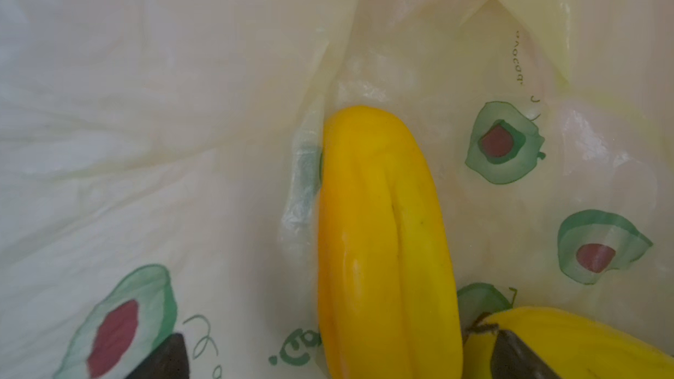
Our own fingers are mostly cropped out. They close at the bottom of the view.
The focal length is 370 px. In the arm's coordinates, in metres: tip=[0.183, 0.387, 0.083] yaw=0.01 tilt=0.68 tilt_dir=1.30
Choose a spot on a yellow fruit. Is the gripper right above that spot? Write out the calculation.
Yellow fruit: pixel (381, 284)
Spot straight below the gripper: (299, 295)
Offset right in the image ~ 0.022 m
Offset up in the image ~ 0.011 m
Image right, in the arm's axes = (cos(yaw), sin(yaw)) = (cos(0.01), sin(0.01)) = (1.000, 0.010)
Image up, in the arm's axes = (-sin(yaw), cos(yaw)) = (-0.010, 1.000)
Move = offset right * image right + offset up * image up = 0.022 * (1.000, 0.010) + 0.011 * (-0.010, 1.000) = (0.022, 0.011) m
Goal = tip + move = (0.183, 0.387) + (0.022, 0.011) = (0.205, 0.398) m
Length of the move = sqrt(0.022**2 + 0.011**2) = 0.025 m
Lined up (within 0.02 m)? 0.025 >= 0.02, so no
